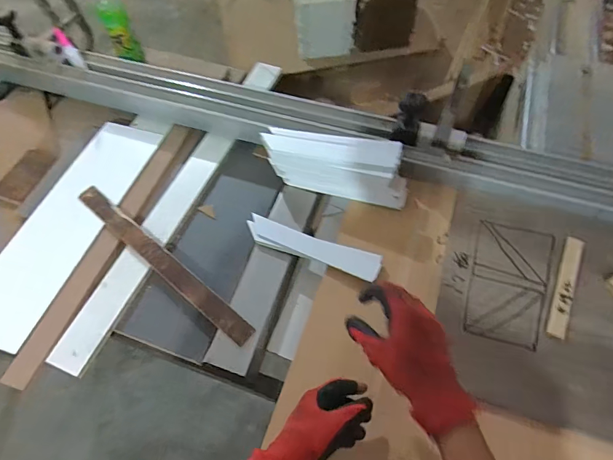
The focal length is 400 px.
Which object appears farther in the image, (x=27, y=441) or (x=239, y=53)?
(x=239, y=53)

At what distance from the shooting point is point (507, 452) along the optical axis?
0.53 m

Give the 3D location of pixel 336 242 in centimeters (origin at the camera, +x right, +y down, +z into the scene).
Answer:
(5.3, 2.2, 71.1)

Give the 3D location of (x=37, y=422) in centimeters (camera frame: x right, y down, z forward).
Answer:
(-87.2, 62.5, 129.9)

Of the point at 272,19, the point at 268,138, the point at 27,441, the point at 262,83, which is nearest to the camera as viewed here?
the point at 268,138

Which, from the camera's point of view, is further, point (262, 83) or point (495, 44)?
point (495, 44)

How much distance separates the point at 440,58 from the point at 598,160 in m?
1.64

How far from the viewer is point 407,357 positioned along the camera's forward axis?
0.43 metres

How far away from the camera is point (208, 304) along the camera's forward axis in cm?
66.2

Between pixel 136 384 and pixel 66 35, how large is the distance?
1095mm

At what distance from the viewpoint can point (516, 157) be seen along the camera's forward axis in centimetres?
75.4

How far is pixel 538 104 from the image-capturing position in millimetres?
898

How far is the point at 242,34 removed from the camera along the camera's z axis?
7.016 ft

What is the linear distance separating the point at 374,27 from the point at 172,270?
69.05 inches

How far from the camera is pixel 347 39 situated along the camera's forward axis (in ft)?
6.68

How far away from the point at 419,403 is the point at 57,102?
1025 millimetres

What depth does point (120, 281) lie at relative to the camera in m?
0.70

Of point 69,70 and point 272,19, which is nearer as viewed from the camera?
point 69,70

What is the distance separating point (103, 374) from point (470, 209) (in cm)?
125.2

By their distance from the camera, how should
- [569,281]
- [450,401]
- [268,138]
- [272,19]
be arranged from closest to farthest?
[450,401], [569,281], [268,138], [272,19]

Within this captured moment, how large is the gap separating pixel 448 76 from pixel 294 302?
1869 millimetres

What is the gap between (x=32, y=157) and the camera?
84.5 centimetres

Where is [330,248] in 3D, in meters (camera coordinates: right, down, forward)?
(0.041, 0.031, 0.691)
